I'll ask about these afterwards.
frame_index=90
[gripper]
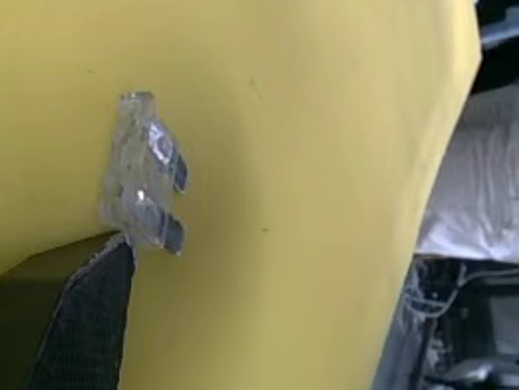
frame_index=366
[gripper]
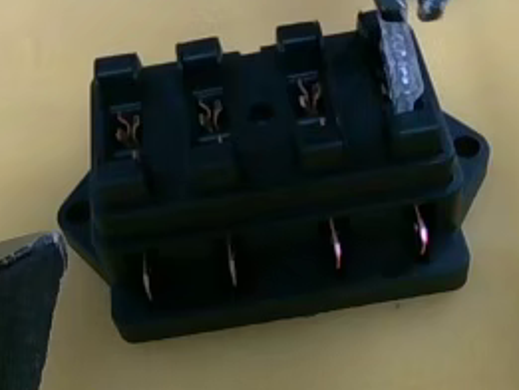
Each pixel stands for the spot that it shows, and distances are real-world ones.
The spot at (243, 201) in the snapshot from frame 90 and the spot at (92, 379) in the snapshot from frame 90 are 2 inches apart.
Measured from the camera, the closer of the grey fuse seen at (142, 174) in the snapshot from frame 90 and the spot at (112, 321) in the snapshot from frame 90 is the spot at (112, 321) in the snapshot from frame 90.
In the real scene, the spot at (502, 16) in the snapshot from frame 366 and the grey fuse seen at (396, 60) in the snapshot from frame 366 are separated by 2 inches, point to point.
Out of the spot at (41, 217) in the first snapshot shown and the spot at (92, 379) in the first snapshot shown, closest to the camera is the spot at (92, 379) in the first snapshot shown.
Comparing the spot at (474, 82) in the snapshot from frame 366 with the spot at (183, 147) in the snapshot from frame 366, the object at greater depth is the spot at (474, 82) in the snapshot from frame 366.
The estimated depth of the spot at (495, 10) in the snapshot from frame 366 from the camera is 7 inches.
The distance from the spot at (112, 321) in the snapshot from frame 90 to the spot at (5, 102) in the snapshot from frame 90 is 1 inch.
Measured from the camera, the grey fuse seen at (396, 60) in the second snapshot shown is 5 inches away.
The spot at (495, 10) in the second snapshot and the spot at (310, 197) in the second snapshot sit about 3 inches from each other.
